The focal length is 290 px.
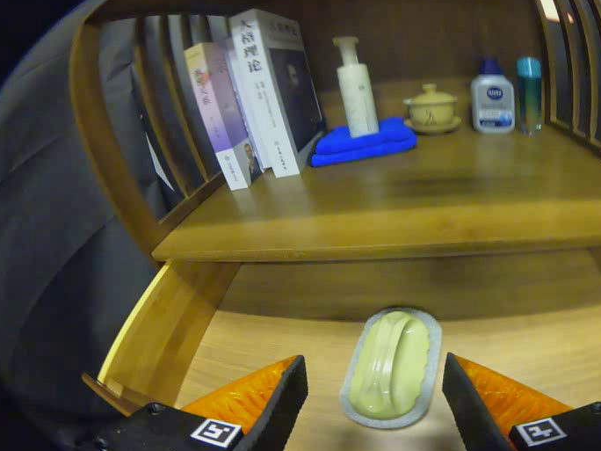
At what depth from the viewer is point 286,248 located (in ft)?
0.744

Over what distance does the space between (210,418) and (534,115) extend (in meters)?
0.494

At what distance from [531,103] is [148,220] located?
52.4 centimetres

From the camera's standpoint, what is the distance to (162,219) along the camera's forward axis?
0.324 metres

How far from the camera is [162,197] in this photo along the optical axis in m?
0.842

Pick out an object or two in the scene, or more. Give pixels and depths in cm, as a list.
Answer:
- drawer [495,333]: 20.1 cm
- countertop [416,218]: 20.7 cm

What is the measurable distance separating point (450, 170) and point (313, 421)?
0.306m

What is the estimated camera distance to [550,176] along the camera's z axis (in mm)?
200

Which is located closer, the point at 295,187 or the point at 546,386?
the point at 546,386

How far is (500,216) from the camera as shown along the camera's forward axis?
0.574 feet

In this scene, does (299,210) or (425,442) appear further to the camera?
(299,210)

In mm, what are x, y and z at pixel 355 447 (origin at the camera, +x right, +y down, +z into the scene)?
(27, 199, 159)

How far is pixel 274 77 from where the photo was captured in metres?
0.301

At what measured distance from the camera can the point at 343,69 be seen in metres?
0.337

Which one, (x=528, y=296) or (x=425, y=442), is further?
(x=528, y=296)

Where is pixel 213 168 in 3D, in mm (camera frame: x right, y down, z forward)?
(-135, -98, 417)

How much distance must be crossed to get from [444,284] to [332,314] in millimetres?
127

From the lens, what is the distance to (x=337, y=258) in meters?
0.209
